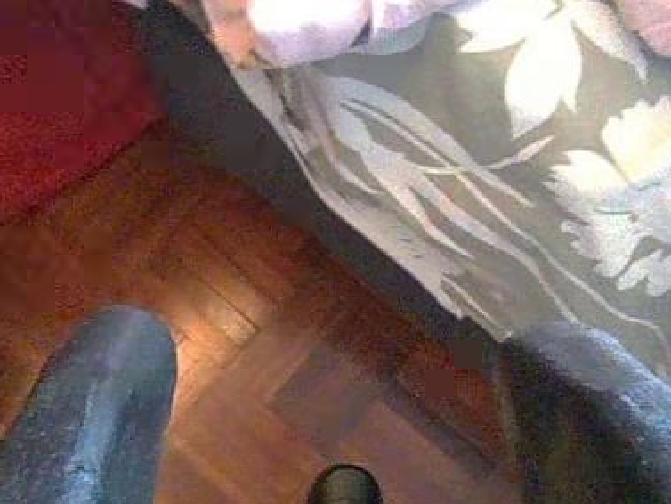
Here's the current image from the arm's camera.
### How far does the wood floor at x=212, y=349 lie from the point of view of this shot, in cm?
About 69.0 centimeters

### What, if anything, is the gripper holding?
The gripper does not appear to be holding anything.

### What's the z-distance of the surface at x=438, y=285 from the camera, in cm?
About 49.8 centimeters

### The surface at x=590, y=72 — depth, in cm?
About 31.9 centimeters

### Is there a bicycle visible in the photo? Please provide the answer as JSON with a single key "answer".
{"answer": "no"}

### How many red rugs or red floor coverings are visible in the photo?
Only one

